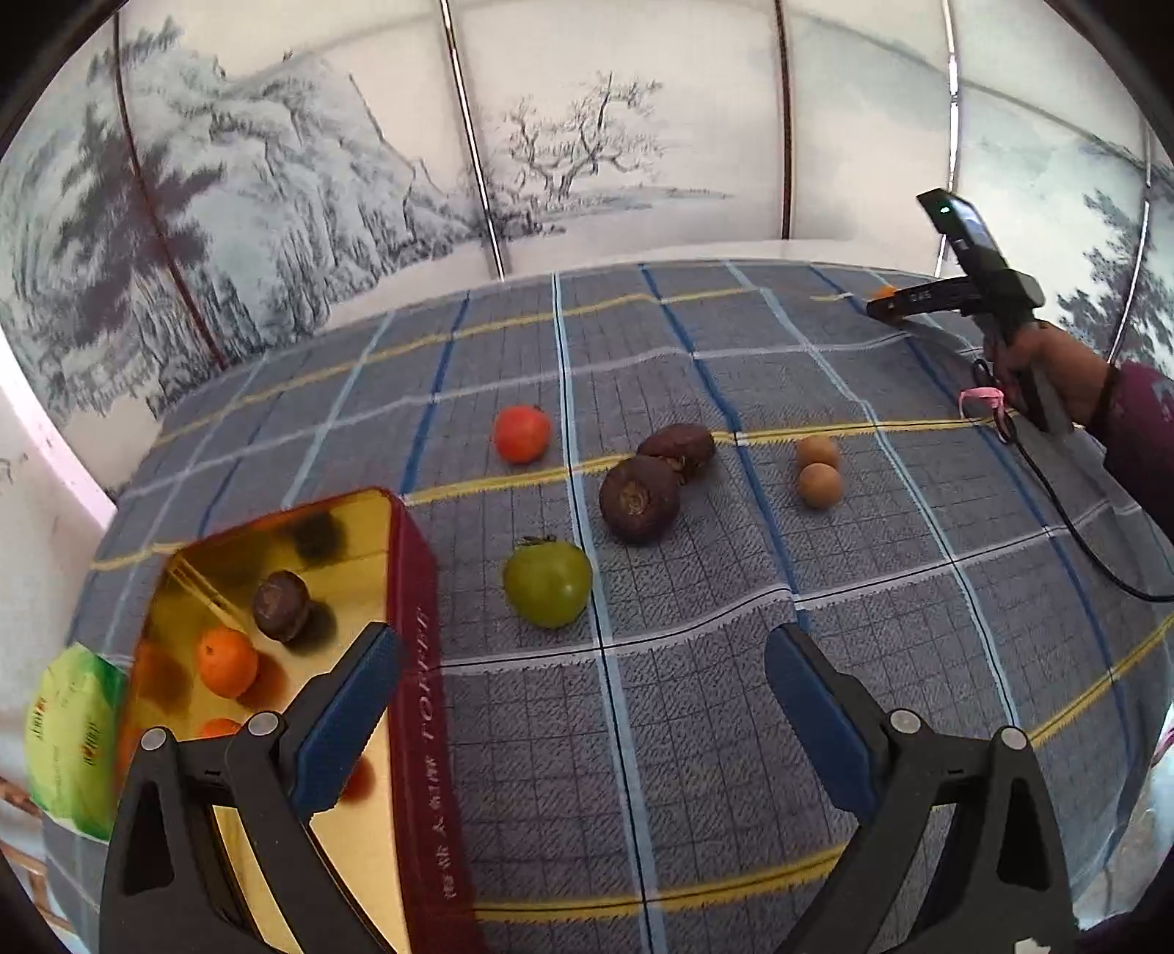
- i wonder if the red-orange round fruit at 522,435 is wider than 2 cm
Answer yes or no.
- Yes.
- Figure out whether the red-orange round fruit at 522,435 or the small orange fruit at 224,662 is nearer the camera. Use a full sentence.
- In the depth comparison of the small orange fruit at 224,662 and the red-orange round fruit at 522,435, the closer one is the small orange fruit.
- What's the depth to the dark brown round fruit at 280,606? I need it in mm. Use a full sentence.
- The camera is separated from the dark brown round fruit at 280,606 by 190 mm.
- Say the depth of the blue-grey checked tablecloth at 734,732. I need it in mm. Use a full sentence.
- From the viewpoint of this photo, the blue-grey checked tablecloth at 734,732 is 151 mm away.
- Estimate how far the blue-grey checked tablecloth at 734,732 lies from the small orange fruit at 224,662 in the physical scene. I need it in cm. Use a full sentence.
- The straight-line distance between the small orange fruit at 224,662 and the blue-grey checked tablecloth at 734,732 is 23.8 cm.
